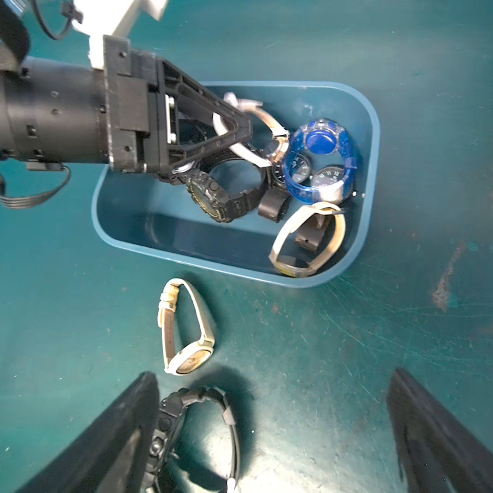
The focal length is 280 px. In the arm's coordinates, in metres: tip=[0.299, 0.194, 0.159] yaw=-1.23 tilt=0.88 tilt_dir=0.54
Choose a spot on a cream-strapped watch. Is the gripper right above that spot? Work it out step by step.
Cream-strapped watch: at (322, 208)
Going straight down, the gripper lands at: (307, 376)
Error right in the image ≈ 0.024 m
Error up in the image ≈ 0.124 m
Image right, in the arm's axes = (cos(yaw), sin(yaw)) = (cos(-1.23), sin(-1.23)) = (0.334, -0.942)
Image up, in the arm's axes = (-sin(yaw), cos(yaw)) = (0.942, 0.334)
Move = error right × image right + error up × image up = 0.024 × (0.334, -0.942) + 0.124 × (0.942, 0.334) = (0.125, 0.019) m
New position = tip + move = (0.299, 0.194) + (0.125, 0.019) = (0.424, 0.213) m
Length of the move = √(0.125² + 0.019²) = 0.126 m
Lined up (within 0.02 m)? 0.126 ≥ 0.02, so no
